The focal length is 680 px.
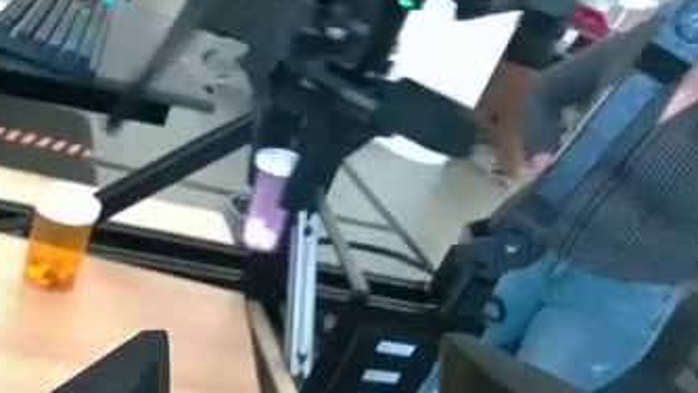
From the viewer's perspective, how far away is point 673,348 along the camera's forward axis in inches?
75.08

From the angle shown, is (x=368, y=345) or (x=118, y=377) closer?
(x=118, y=377)

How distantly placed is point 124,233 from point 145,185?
71 millimetres

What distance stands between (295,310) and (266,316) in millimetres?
74

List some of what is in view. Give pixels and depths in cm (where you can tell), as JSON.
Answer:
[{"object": "person", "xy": [659, 174]}, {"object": "pink white-capped bottle", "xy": [268, 212], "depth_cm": 42.3}]

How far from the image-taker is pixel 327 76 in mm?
385

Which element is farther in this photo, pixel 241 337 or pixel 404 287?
pixel 404 287

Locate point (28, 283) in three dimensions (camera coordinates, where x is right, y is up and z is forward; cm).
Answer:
(-22.8, -6.1, 45.1)

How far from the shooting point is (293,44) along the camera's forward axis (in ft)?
1.231

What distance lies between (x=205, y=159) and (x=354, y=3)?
9.88 inches

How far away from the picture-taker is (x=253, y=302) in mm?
648

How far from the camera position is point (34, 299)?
437 mm

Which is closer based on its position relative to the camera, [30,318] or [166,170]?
[30,318]

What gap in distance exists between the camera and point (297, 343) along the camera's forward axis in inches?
22.71

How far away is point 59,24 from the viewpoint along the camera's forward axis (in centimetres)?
91.9

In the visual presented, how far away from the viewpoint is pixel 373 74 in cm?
38.7

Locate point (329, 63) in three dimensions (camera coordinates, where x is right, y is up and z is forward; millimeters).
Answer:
(-13, 73, 384)

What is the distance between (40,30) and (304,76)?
614 millimetres
